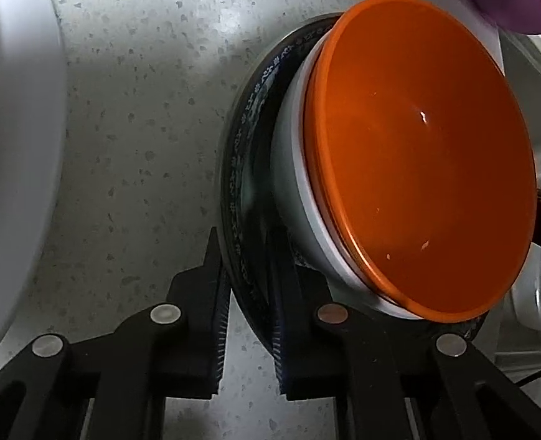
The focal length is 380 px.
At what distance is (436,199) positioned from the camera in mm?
164

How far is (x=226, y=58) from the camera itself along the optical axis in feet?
0.71

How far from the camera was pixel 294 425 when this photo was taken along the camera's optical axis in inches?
8.61

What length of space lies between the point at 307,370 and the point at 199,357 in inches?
0.84

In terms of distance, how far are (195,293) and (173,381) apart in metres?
0.03

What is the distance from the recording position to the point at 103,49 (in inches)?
7.14

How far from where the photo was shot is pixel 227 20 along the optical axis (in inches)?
8.60

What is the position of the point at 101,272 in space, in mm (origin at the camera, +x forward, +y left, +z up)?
(176, 82, -28)

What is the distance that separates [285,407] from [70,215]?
0.16 m

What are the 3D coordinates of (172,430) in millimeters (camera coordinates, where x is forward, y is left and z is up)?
(185, 51, -118)

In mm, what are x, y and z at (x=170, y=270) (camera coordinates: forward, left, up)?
(192, 50, -27)

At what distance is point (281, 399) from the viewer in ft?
0.71

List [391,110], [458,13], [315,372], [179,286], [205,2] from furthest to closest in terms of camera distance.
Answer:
[458,13], [205,2], [391,110], [179,286], [315,372]

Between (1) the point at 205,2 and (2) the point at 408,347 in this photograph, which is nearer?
(2) the point at 408,347

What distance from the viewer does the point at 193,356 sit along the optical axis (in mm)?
73

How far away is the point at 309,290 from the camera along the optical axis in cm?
9.5

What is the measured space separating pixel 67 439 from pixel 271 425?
0.18 m

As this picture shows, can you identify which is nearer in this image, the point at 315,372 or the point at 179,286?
the point at 315,372

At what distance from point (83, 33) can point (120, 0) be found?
0.03m

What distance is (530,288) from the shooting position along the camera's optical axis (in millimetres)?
761

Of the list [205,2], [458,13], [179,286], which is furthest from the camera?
[458,13]

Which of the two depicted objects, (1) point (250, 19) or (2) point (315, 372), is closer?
(2) point (315, 372)

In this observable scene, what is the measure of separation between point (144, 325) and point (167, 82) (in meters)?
0.16
